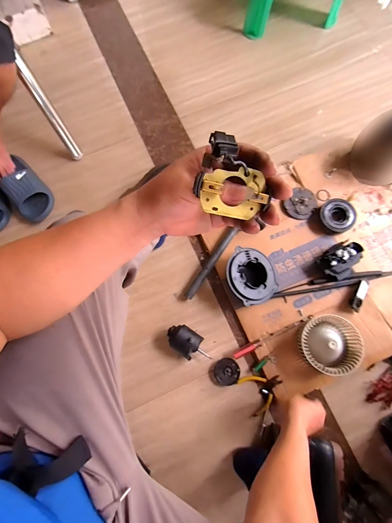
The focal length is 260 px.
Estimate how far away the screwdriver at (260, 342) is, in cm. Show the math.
Edges: (233, 358), (302, 321)
Real size parallel to the image plane ≈ 21.5 cm
Apparent size = √((302 − 233)² + (358 − 321)²) = 78 px
Distance from the camera = focal length × real size / apparent size = 260 × 21.5 / 78 = 71.7 cm
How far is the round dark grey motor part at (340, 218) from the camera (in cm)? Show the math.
Edges: (318, 215), (356, 215)
Real size parallel to the image plane ≈ 11.5 cm
Apparent size = 356 − 318 = 38 px
Distance from the camera = focal length × real size / apparent size = 260 × 11.5 / 38 = 78.7 cm
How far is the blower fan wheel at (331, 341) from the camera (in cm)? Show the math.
Edges: (298, 345), (364, 345)
Real size parallel to the image plane ≈ 17.3 cm
Apparent size = 364 − 298 = 66 px
Distance from the camera = focal length × real size / apparent size = 260 × 17.3 / 66 = 68.2 cm
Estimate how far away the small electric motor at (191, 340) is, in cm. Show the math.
Edges: (168, 329), (210, 359)
Real size parallel to the image plane ≈ 14.3 cm
Apparent size = √((210 − 168)² + (359 − 329)²) = 52 px
Distance from the camera = focal length × real size / apparent size = 260 × 14.3 / 52 = 71.5 cm
